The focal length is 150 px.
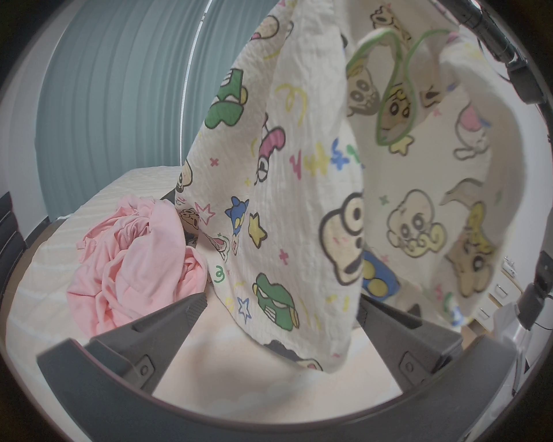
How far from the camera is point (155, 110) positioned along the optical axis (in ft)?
2.69

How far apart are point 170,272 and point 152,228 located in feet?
0.20

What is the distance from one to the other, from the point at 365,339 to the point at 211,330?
0.19 metres

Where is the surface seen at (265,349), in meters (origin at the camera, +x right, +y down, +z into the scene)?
(-0.010, 0.139, 0.130)

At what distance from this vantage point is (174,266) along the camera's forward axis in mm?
122

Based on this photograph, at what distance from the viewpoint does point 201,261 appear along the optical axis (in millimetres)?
145

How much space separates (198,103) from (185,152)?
44.4 cm

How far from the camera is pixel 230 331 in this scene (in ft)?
0.46

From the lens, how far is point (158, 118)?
86.4cm

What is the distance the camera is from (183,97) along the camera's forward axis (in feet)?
2.89

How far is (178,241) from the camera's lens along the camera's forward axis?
0.455 feet

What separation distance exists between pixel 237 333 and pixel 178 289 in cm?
8.2

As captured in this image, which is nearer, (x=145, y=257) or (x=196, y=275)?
(x=145, y=257)

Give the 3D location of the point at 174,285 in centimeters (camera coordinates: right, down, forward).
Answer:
(-9.3, 6.0, 11.4)

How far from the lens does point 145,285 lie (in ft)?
0.31

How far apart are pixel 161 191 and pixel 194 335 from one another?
539 mm

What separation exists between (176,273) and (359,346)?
222mm

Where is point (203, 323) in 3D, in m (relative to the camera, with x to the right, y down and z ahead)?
(-0.084, 0.119, 0.142)

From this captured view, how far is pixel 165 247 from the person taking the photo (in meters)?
0.13
